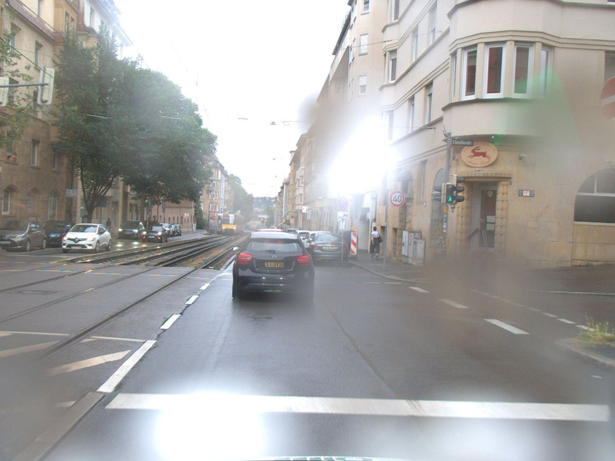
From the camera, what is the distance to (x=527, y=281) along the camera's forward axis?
17246 mm

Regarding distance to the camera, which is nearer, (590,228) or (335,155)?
(590,228)

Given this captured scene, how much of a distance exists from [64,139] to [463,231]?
3111 cm

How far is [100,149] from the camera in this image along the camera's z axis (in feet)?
133

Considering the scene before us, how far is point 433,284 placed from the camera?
701 inches

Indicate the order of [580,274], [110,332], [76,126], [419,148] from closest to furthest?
[110,332], [580,274], [419,148], [76,126]

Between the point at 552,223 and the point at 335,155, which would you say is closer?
the point at 552,223

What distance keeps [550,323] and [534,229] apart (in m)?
10.7

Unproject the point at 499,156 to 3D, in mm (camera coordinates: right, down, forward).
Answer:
(6371, -2327, 20768)

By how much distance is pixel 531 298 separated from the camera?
46.4 feet

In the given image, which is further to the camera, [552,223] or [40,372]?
[552,223]

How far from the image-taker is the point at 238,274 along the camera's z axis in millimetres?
12707

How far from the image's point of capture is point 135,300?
1199 centimetres

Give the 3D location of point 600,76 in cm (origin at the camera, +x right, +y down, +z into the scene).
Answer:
(975, -490, 2092)

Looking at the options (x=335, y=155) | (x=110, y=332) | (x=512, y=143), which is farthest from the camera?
(x=335, y=155)

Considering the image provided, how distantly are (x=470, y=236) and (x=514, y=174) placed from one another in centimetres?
272

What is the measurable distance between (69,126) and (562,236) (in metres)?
30.8

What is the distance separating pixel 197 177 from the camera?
209 ft

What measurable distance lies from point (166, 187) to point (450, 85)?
2028 inches

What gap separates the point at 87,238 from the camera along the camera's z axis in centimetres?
3109

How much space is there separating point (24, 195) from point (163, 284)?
2977 centimetres

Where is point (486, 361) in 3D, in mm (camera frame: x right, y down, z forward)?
(2180, 1531, 7657)

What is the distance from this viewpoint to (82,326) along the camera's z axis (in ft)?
28.3
